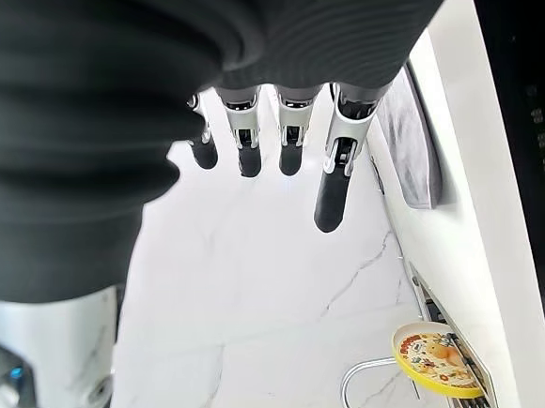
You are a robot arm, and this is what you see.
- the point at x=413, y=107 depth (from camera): 338 millimetres
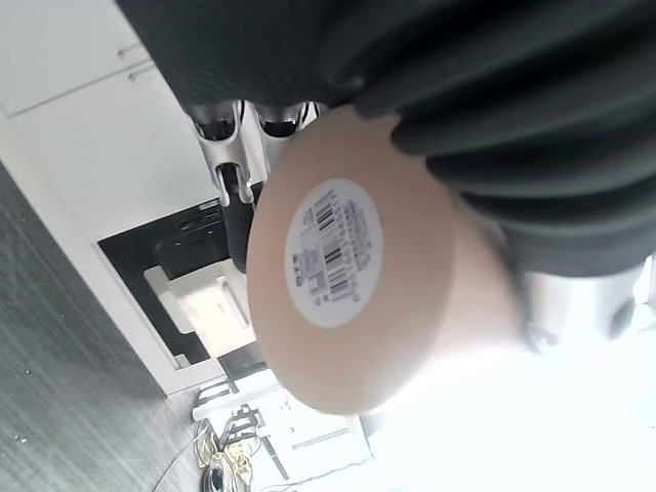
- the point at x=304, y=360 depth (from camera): 92 millimetres
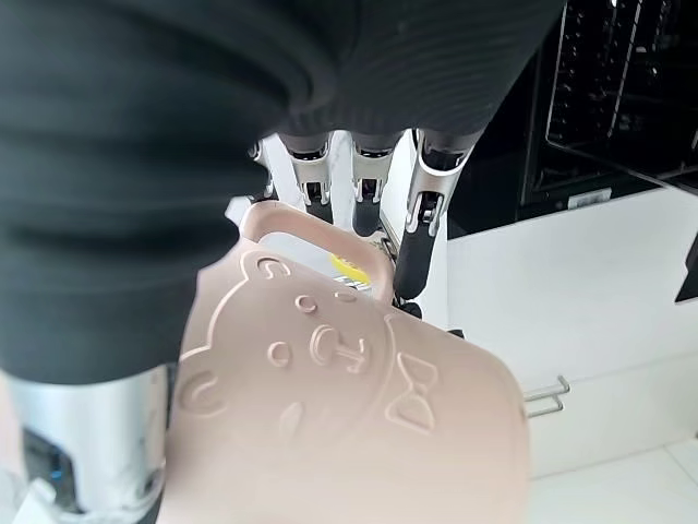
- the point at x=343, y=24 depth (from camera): 53 millimetres
